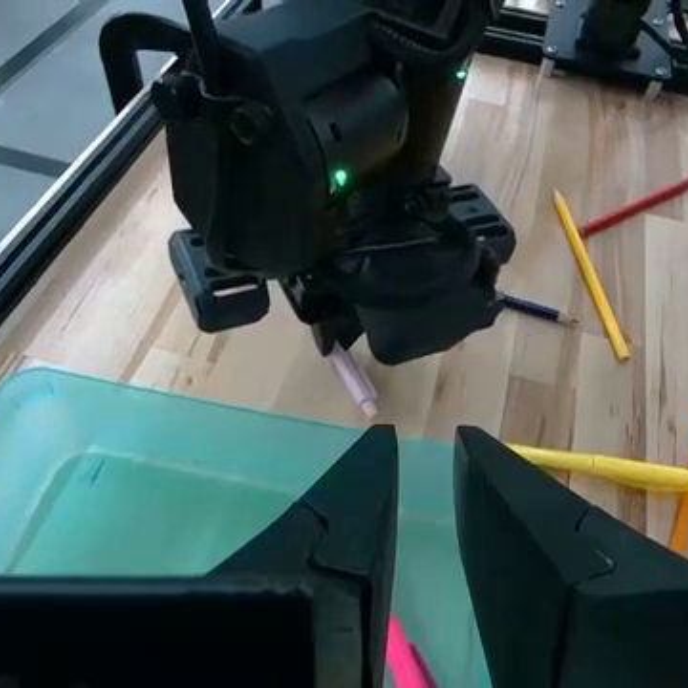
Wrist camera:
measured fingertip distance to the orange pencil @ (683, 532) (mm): 287
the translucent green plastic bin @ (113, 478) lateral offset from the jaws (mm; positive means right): -154
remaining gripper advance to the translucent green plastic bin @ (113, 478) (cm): 19.3
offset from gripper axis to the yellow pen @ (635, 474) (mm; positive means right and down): +132, +128
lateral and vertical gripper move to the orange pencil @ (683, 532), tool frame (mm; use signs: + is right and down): +156, +153
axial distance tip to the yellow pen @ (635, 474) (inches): 8.0
